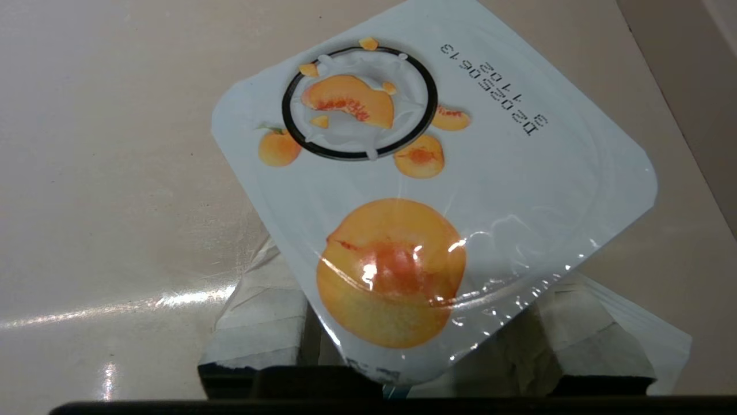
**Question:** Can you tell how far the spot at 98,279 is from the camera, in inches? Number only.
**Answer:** 4.1

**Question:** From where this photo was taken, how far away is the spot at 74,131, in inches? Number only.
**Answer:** 4.7

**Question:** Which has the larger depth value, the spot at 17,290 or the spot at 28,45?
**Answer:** spot at 28,45

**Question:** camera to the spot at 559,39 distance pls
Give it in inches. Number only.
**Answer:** 5.2

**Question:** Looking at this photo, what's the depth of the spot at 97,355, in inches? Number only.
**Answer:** 3.9

